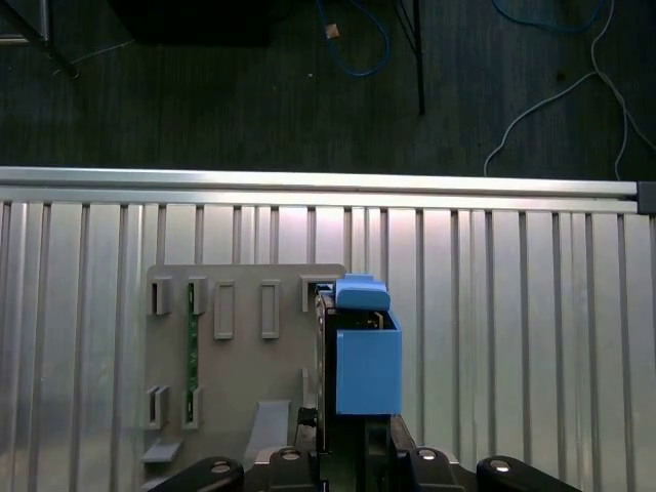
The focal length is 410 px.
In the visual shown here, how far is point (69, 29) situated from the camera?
1.255 m

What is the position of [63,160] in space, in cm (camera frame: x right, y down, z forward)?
(-80.8, -27.7, 122.2)

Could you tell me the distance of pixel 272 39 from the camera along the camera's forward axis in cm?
129.5

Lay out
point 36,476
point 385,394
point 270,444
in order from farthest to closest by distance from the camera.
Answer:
point 36,476 > point 270,444 > point 385,394

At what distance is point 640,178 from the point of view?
1.367m

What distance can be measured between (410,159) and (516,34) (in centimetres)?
58.5

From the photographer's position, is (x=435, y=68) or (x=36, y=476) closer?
(x=36, y=476)

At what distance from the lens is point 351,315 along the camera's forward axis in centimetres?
12.5

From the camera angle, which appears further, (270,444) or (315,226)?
(315,226)

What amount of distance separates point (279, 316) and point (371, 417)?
0.306 m

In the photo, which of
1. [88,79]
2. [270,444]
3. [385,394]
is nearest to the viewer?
[385,394]

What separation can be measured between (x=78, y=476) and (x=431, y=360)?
38.3 centimetres

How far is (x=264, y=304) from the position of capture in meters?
0.415

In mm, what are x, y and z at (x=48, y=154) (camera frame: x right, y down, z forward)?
(-852, -295, 1221)

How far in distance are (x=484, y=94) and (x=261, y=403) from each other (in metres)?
1.287

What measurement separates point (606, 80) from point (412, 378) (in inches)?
58.09

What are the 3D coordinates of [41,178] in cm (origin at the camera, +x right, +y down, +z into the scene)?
(-30.0, -7.6, 41.9)

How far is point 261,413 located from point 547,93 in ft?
4.725

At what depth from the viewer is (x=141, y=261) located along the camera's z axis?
0.422 metres

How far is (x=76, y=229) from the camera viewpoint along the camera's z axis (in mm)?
419

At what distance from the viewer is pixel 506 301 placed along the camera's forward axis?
0.451 meters

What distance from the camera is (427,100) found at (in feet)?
4.329
